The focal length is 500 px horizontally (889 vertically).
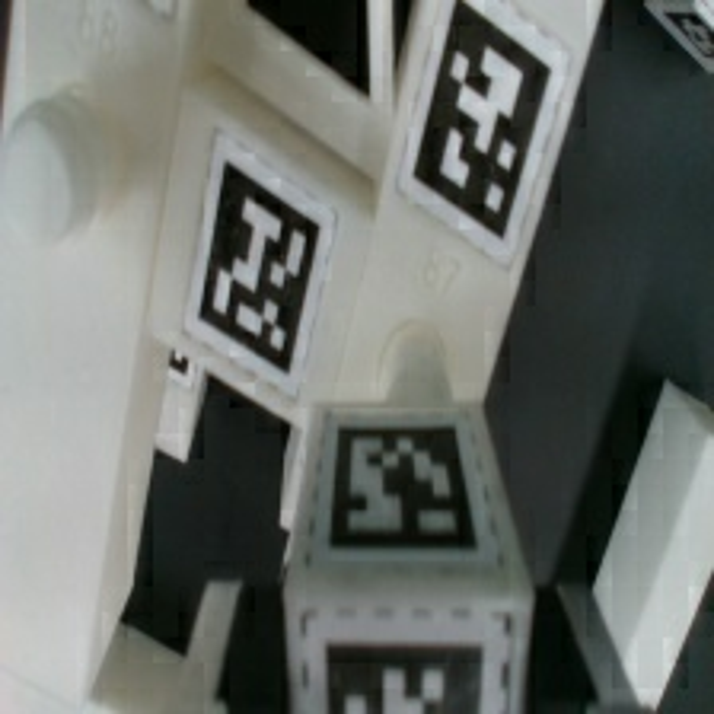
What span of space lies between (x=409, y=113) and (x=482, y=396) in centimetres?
3.8

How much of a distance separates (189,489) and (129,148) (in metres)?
0.145

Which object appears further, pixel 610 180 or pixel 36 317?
pixel 610 180

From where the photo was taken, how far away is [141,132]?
0.319ft

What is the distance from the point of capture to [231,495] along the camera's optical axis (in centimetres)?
22.7

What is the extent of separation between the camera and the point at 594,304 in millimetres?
209

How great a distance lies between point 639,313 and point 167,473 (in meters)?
0.206

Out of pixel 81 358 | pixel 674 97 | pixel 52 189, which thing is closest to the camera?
pixel 52 189

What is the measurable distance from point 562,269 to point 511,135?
0.120 metres

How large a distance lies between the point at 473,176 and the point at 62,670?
11.5 centimetres

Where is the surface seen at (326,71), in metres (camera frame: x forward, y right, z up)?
(0.105, -0.007, 0.033)

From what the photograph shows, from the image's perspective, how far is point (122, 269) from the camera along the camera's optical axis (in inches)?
4.02

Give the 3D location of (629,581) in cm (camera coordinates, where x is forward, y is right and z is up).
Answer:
(21.6, 11.4, -5.5)

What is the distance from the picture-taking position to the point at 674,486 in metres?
0.201

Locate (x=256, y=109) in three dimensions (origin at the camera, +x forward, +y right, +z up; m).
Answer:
(0.102, -0.021, 0.027)

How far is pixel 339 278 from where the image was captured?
104 millimetres

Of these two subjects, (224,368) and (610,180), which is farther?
(610,180)

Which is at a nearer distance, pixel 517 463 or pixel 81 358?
pixel 81 358

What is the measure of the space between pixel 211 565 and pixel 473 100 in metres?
0.185

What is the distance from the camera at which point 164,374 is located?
0.440 ft

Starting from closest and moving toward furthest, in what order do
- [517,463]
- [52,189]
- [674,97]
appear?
[52,189] → [674,97] → [517,463]

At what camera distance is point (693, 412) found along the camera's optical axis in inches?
7.92

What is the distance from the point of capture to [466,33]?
0.312 feet
